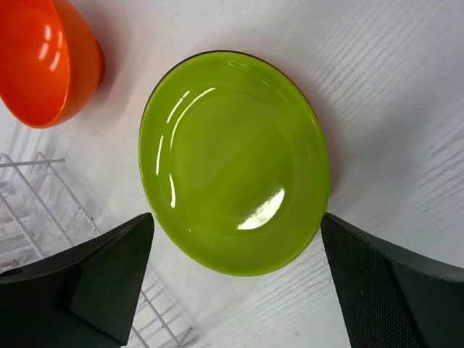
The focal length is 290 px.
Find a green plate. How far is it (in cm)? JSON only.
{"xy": [234, 159], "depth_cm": 20.8}
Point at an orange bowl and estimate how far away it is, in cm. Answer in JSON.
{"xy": [52, 61], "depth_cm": 25.5}
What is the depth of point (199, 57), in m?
0.183
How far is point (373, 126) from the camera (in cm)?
16.9
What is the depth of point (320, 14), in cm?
16.8
